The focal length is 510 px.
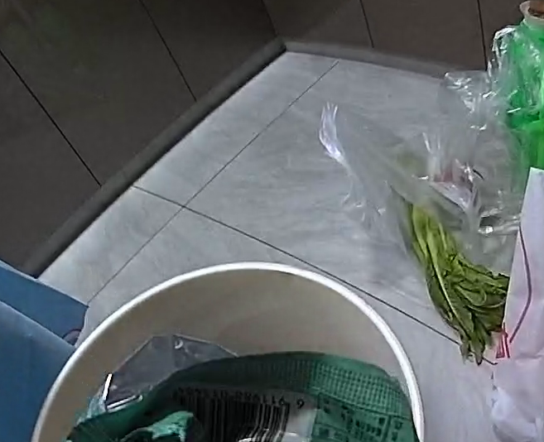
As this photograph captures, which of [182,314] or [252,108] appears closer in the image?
[182,314]

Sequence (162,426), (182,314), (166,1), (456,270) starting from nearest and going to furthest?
(162,426)
(182,314)
(456,270)
(166,1)

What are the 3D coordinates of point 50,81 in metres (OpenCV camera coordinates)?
(-0.442, -0.317, 0.986)

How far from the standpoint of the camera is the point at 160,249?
3.389 feet

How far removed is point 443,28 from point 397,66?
0.20 meters

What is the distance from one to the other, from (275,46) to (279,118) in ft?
1.15

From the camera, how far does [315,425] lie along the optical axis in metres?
0.12

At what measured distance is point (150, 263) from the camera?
3.322ft

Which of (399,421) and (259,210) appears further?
(259,210)

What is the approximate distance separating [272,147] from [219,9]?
426 mm

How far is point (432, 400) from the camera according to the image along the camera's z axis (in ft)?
2.20

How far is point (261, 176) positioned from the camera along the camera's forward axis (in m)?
1.10

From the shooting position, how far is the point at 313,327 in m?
0.28

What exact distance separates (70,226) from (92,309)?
0.843ft

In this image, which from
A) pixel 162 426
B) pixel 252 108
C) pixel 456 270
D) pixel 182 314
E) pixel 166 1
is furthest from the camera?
pixel 252 108

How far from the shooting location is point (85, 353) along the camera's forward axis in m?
0.26

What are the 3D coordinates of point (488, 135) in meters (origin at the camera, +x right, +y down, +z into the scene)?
(0.295, -0.129, 0.646)

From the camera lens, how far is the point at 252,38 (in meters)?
1.39

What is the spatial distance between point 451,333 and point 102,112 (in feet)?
2.80

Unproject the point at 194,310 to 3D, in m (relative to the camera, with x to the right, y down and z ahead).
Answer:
(-0.045, 0.052, 0.290)

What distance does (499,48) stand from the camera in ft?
2.06

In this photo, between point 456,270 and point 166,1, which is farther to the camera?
point 166,1

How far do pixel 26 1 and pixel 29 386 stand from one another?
2.941 feet
